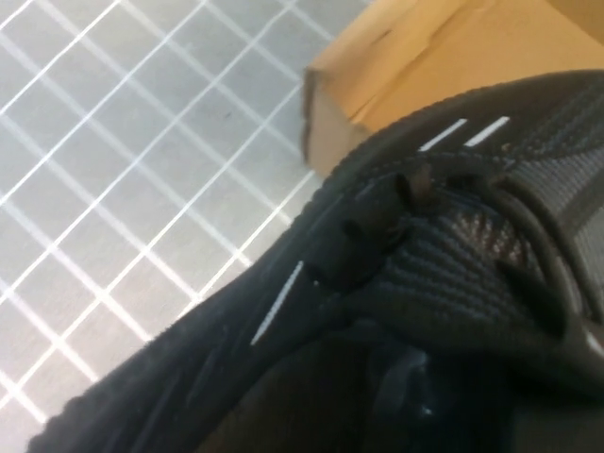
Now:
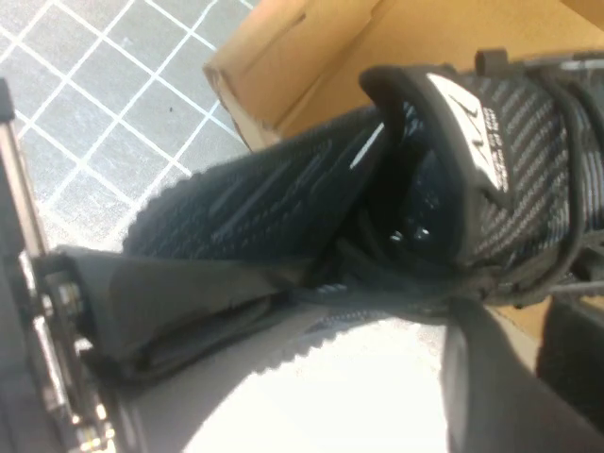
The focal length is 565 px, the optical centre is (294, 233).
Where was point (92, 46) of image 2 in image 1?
[154, 48]
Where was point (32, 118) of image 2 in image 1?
[89, 112]
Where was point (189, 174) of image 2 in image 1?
[241, 179]
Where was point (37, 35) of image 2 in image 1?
[100, 31]
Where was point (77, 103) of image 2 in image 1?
[136, 101]
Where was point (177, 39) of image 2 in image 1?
[239, 48]
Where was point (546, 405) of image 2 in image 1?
on the gripper
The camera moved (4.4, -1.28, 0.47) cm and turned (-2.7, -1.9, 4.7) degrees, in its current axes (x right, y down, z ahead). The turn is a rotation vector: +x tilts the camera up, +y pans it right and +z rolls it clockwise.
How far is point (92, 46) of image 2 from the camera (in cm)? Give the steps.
In image 1: (154, 48)
Lens distortion: small
Corrected for the turn = (154, 48) rotated by (2.7, 1.9, -4.7) degrees = (156, 31)
Parallax in x = 156 - 92 = 64 px
Pixels from centre = 156 - 294 = -138 px
Depth = (focal length * move right - pixels from centre * move ahead) / parallax = (565 * 4.4 - (-138) * 0.47) / 64 = (2486 - (-64.86)) / 64 = 2550.86 / 64 = 39.9 cm
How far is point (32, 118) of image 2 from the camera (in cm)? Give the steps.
In image 1: (89, 112)
Lens distortion: small
Corrected for the turn = (89, 112) rotated by (2.7, 1.9, -4.7) degrees = (98, 102)
Parallax in x = 98 - 32 = 66 px
Pixels from centre = 98 - 294 = -196 px
Depth = (focal length * move right - pixels from centre * move ahead) / parallax = (565 * 4.4 - (-196) * 0.47) / 66 = (2486 - (-92.12)) / 66 = 2578.12 / 66 = 39.1 cm
